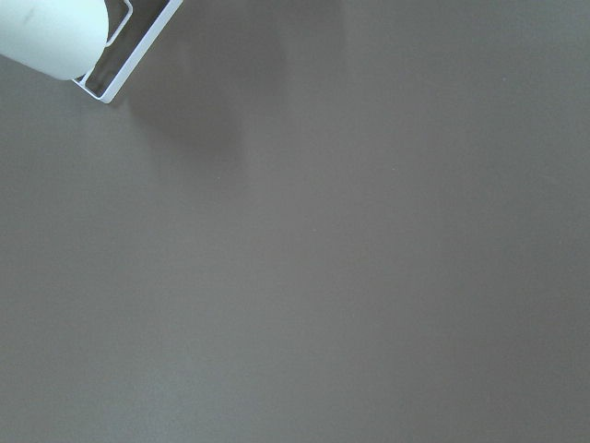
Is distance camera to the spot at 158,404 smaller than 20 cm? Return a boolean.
false
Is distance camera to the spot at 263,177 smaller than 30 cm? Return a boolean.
false
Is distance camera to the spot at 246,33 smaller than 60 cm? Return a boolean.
true
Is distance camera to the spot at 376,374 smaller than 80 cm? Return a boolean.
true
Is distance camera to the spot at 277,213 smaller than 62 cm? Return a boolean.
true
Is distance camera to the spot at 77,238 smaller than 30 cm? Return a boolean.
false
